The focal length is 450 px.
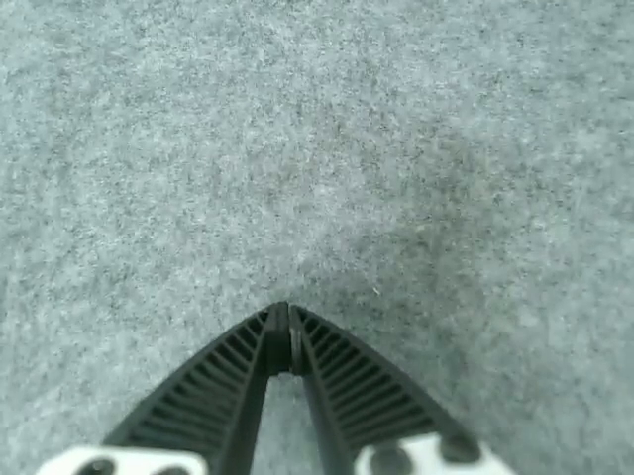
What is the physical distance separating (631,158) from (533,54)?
61 millimetres

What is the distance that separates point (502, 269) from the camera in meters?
0.167

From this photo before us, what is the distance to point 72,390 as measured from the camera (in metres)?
0.153

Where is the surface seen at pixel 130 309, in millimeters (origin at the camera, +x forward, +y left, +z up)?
(162, 67, -26)

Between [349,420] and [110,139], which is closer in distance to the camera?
[349,420]

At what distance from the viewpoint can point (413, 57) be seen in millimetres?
199

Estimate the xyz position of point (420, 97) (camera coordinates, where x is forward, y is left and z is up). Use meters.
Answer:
(0.192, -0.045, 0.061)

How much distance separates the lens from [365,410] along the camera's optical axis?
88mm

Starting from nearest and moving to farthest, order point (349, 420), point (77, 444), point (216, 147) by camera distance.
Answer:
point (349, 420)
point (77, 444)
point (216, 147)

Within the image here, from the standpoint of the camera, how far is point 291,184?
17.9cm

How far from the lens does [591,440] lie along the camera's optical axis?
147mm

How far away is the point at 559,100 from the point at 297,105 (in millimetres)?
112

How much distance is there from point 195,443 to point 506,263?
5.13 inches

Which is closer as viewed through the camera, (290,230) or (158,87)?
(290,230)

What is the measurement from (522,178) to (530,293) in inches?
1.84

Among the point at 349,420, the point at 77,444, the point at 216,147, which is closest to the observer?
the point at 349,420

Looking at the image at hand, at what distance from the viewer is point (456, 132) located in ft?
0.611

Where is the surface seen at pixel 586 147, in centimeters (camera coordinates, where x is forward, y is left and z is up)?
(18.4, -11.1, 3.7)

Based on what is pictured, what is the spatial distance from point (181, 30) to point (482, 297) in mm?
174

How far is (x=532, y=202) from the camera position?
17.6cm

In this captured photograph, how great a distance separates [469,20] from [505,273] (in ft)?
0.394

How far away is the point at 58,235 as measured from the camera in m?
0.172

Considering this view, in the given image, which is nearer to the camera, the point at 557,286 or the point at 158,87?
the point at 557,286
